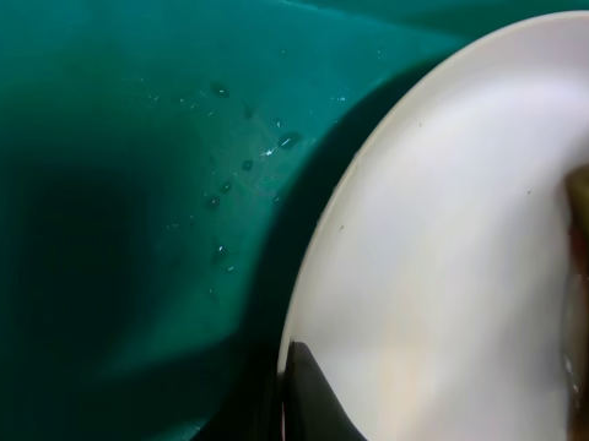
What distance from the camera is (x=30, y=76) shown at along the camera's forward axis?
8.2 centimetres

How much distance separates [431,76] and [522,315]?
7.8 cm

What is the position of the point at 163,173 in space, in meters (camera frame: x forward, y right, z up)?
(0.093, -0.031, 0.011)

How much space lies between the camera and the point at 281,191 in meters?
0.102

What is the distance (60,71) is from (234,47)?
0.129 feet

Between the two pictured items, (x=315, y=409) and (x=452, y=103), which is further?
(x=452, y=103)

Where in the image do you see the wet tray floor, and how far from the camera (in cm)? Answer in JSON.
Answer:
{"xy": [70, 184], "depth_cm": 8.6}

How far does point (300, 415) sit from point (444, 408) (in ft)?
0.245

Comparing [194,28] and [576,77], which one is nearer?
[194,28]

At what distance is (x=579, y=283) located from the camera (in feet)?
0.433

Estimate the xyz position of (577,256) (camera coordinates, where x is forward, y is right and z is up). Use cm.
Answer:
(13.1, 9.2, -1.2)

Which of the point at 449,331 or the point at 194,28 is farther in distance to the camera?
the point at 449,331

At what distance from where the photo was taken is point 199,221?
0.096m

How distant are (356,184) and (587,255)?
0.286ft

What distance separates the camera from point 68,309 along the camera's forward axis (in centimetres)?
8.8

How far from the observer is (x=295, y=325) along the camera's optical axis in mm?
100

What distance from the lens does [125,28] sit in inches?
3.46

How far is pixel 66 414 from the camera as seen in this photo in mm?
89

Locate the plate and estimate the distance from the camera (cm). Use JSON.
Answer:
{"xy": [439, 245], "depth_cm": 11.3}
